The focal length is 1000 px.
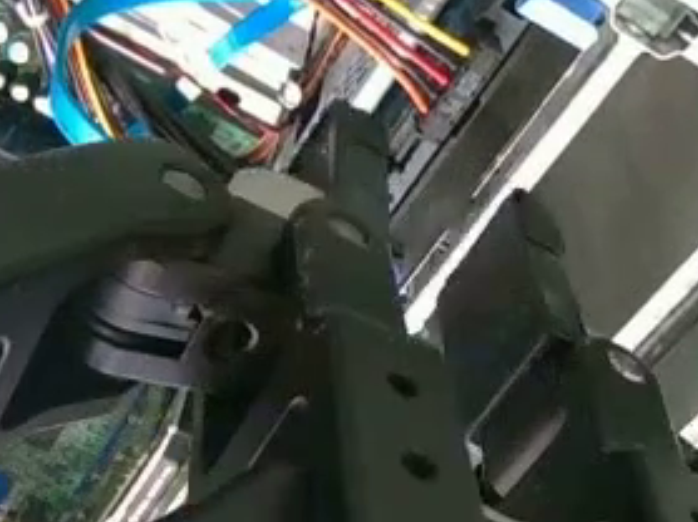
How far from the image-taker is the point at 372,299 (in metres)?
0.105

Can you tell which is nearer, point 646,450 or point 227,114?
point 646,450

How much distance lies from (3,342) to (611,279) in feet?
0.757

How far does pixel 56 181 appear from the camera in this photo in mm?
99

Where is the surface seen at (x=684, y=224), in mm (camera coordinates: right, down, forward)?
(89, -10, 264)

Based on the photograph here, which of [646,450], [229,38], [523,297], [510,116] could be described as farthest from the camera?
[229,38]

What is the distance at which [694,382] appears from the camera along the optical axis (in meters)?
0.226

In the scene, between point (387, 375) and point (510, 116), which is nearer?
point (387, 375)

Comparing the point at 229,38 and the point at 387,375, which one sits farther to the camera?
the point at 229,38

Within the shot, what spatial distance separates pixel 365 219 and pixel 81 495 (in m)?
0.399

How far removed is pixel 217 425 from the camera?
10.9 cm

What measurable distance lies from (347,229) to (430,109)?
0.096m

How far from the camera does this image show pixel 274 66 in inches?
14.59

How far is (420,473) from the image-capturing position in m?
0.082

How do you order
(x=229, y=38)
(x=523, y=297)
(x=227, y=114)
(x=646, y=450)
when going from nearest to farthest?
(x=646, y=450) < (x=523, y=297) < (x=229, y=38) < (x=227, y=114)

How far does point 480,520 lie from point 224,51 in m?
0.240

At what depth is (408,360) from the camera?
0.306 feet

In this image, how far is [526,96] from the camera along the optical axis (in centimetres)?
21.3

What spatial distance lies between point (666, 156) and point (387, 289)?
8.14 inches

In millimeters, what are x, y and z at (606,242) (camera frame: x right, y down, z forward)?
(79, -6, 305)

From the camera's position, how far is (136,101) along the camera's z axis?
312 millimetres

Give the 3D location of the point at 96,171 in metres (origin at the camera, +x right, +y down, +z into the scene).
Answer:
(-0.026, -0.009, 0.104)
